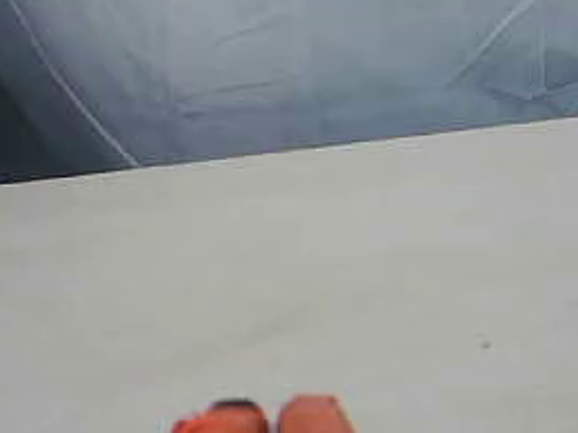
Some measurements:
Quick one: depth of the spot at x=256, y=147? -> 84.3 centimetres
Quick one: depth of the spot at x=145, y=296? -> 58.8 centimetres
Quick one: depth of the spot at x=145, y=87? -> 82.4 centimetres
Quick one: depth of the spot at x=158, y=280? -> 60.2 centimetres
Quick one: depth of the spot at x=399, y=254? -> 60.1 centimetres
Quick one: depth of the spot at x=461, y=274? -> 57.3 centimetres
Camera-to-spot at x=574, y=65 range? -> 81.7 centimetres
